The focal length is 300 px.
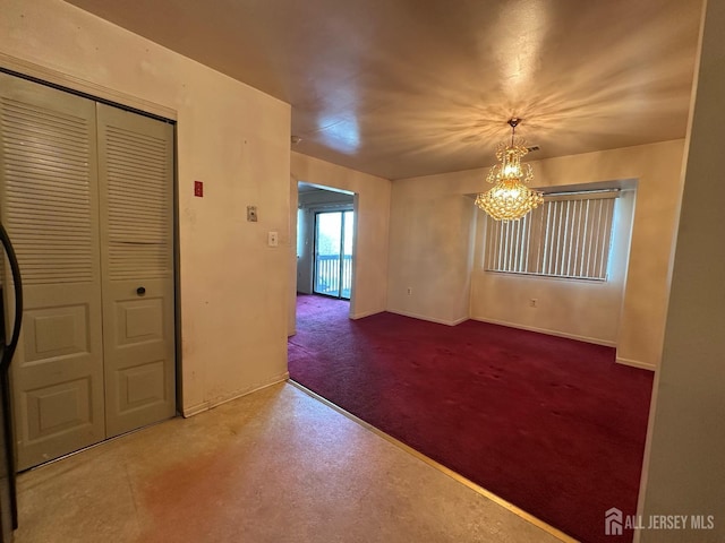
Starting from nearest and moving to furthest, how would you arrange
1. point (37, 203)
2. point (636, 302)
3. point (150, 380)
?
point (37, 203)
point (150, 380)
point (636, 302)

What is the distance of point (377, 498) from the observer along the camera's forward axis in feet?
4.77

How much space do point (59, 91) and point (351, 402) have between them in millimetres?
2489

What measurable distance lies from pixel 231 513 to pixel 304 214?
20.2 feet

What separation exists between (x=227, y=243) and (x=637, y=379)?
12.7 feet

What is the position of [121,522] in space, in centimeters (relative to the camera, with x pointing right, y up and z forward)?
(-103, -107, 129)

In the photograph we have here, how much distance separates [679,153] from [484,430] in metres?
3.24

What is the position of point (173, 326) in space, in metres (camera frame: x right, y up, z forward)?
(-1.23, -0.36, 1.98)

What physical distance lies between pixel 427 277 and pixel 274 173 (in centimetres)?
314

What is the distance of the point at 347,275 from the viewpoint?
6.52 metres

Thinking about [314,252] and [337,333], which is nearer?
[337,333]

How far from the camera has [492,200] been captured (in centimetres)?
298

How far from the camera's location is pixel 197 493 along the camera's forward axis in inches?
56.9

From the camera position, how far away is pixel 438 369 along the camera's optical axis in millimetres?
2984

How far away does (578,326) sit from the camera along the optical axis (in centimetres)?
407

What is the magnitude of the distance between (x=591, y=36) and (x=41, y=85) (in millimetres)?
2693

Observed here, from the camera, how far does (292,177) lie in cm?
369

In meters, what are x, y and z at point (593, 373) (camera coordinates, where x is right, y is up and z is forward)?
(2.29, -1.02, 3.00)

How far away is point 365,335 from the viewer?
400 centimetres

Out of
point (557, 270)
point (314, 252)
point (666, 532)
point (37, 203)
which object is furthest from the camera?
point (314, 252)

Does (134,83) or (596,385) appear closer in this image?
(134,83)

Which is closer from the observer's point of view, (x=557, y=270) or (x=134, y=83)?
(x=134, y=83)

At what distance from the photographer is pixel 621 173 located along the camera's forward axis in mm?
3207
